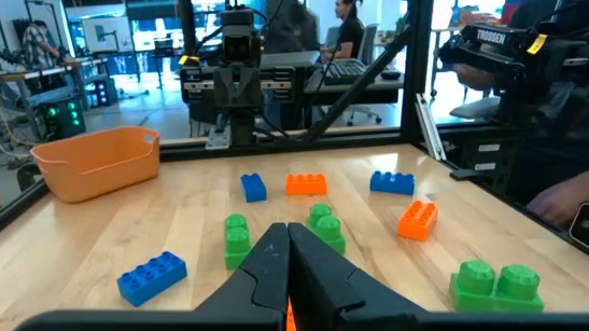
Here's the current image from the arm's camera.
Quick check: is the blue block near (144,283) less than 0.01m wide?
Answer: No
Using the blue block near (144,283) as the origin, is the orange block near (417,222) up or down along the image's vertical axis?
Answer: Up
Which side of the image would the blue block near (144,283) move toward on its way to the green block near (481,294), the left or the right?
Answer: Right
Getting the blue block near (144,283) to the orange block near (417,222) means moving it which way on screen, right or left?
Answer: Right
